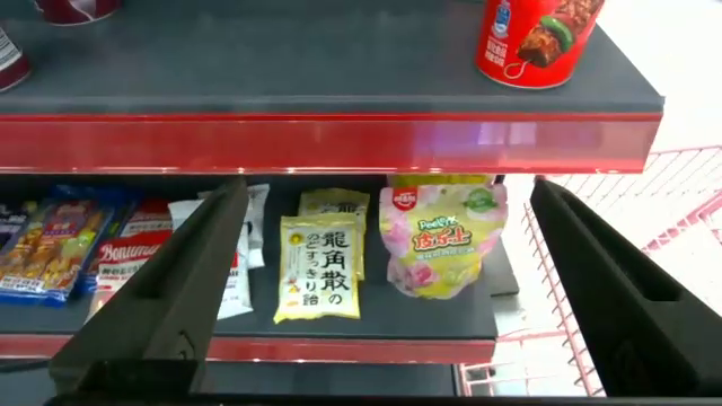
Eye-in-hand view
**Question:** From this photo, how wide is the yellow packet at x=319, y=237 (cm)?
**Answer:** 12.1

